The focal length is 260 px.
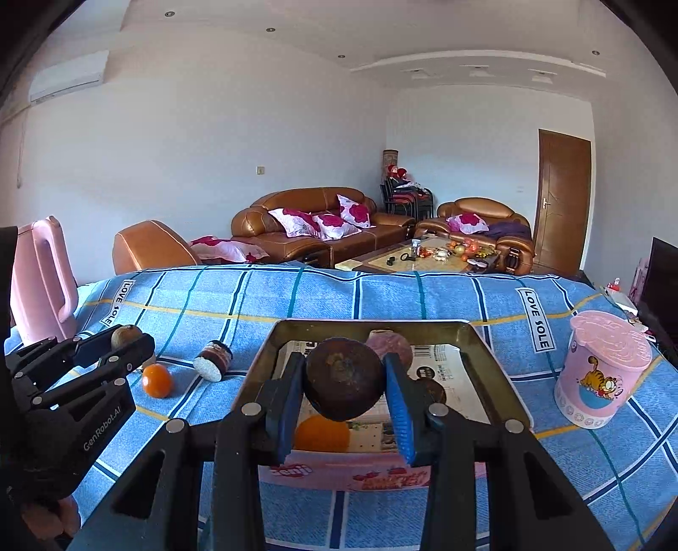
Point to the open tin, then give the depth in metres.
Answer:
(487, 365), 0.200 metres

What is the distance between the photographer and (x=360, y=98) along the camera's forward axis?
327.0 cm

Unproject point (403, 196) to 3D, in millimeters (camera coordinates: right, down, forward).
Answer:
(902, -1397, 3586)

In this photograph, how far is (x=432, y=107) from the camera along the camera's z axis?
10.915ft

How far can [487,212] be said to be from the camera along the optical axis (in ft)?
10.098

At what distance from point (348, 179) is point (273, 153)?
131.8cm

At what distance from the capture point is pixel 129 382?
20.8 cm

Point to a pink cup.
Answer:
(602, 369)

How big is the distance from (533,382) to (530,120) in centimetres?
438.2

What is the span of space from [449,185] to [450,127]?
100.6 centimetres

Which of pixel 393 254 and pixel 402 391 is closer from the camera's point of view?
pixel 402 391

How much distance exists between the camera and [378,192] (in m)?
4.068

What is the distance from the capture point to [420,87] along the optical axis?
10.773 ft

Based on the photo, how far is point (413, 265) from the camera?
5.087 ft

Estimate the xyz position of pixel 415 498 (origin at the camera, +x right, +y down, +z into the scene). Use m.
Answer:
(0.048, 0.137, 0.127)

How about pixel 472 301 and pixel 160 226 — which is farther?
pixel 160 226

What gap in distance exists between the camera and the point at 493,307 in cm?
28.5

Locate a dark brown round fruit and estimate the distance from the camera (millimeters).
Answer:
[344,382], 100 millimeters

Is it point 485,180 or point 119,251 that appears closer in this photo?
point 119,251

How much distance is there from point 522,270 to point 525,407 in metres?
3.058
